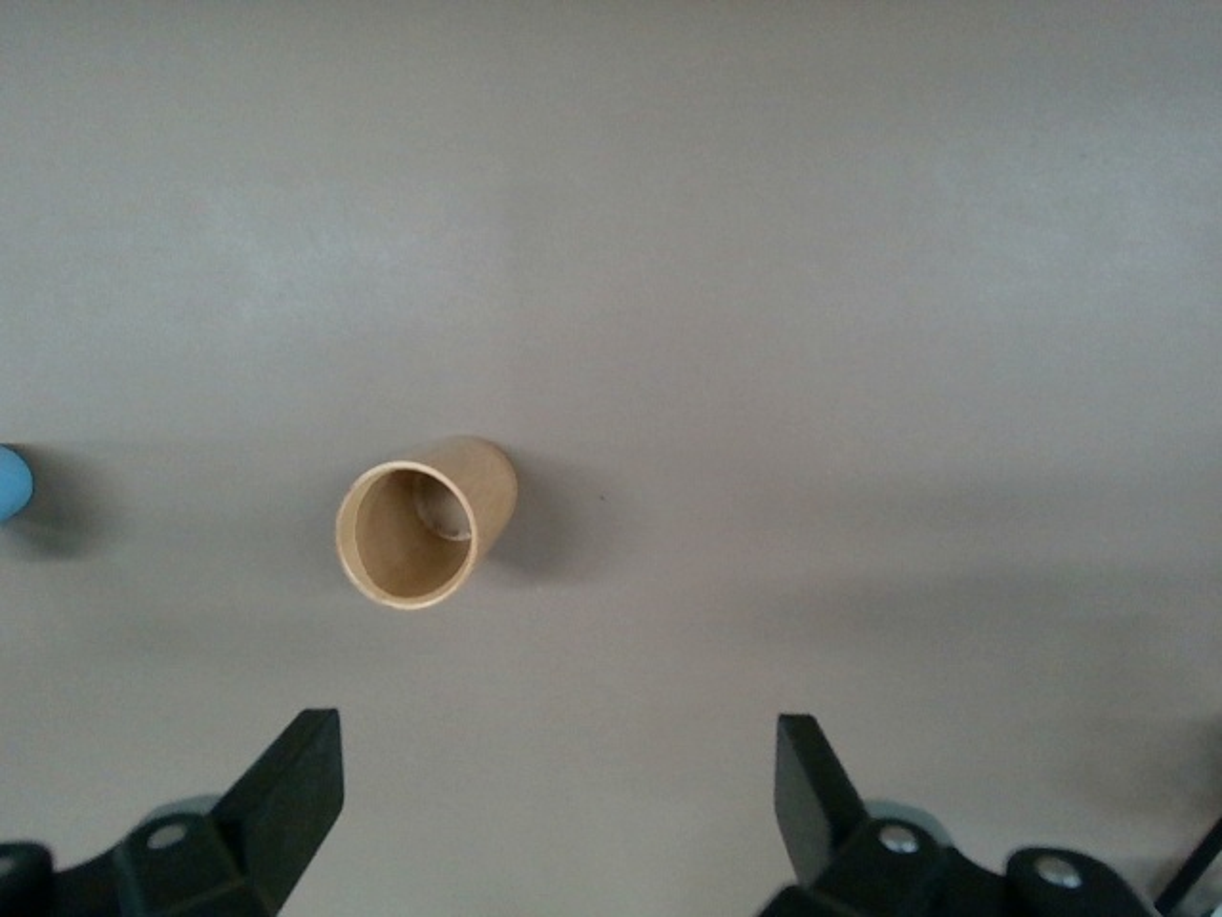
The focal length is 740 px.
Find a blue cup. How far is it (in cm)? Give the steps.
Pixel: (16, 486)
Opposite edges: (17, 451), (17, 516)
Apparent size = 516 − 451 = 65 px
Physical size ≈ 4.6 cm
Depth = focal length × physical size / apparent size = 740 × 4.6 / 65 = 52.4 cm
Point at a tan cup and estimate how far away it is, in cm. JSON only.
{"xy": [424, 526], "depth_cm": 50.5}
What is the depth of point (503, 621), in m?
0.535
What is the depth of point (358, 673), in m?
0.546
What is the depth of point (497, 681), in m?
0.543
